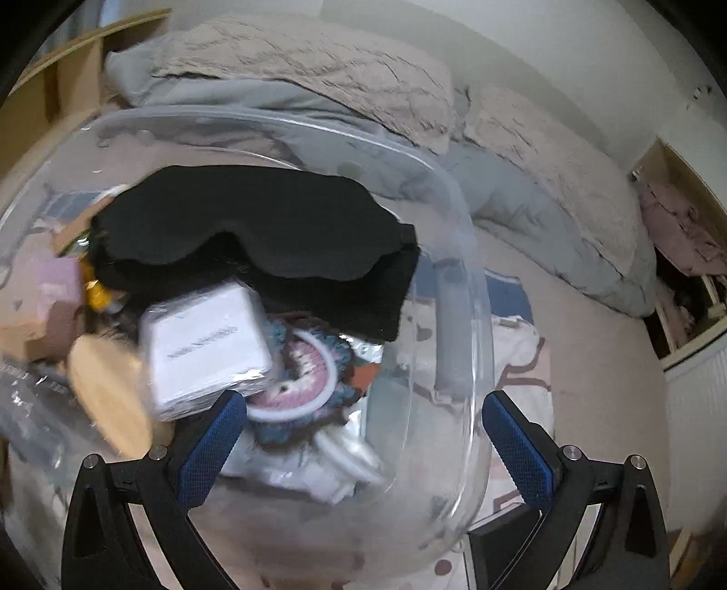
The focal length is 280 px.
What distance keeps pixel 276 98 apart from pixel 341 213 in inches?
15.37

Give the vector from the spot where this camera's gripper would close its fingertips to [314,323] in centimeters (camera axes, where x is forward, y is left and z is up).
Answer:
(4.3, 3.3, 2.9)

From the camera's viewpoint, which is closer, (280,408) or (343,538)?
(280,408)

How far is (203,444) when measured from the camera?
7.0 cm

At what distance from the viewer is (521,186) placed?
503mm

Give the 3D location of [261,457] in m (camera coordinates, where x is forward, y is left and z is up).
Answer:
(0.138, 0.060, -0.083)

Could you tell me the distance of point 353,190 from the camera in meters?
0.193

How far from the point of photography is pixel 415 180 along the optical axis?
0.198 metres

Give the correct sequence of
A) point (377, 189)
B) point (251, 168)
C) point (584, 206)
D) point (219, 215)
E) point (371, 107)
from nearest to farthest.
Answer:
point (219, 215) → point (251, 168) → point (377, 189) → point (371, 107) → point (584, 206)

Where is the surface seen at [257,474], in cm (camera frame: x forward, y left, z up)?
(13.6, 6.4, -9.5)

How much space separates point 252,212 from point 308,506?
263 mm

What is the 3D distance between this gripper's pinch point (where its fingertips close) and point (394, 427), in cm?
18.6

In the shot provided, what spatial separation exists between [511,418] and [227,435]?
103 millimetres

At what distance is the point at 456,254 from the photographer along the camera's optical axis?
162mm

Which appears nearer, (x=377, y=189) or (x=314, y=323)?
(x=314, y=323)

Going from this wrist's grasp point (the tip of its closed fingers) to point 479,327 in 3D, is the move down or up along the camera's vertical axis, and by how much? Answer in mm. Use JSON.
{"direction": "up", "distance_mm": 29}

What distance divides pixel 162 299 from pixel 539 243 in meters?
0.704

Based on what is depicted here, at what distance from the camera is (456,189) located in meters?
0.185

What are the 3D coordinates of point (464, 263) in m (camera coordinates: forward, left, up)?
(0.154, -0.057, 0.028)

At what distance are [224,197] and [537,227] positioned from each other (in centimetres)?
64.0

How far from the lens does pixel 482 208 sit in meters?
0.515

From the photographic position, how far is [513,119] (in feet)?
1.558

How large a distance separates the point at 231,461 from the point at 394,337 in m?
0.140

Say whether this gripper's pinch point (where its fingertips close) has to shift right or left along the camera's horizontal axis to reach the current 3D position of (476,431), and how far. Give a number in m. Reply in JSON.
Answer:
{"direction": "right", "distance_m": 0.049}

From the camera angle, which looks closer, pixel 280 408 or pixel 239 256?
pixel 280 408

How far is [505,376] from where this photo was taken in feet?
1.167

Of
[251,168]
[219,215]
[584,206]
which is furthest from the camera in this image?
[584,206]
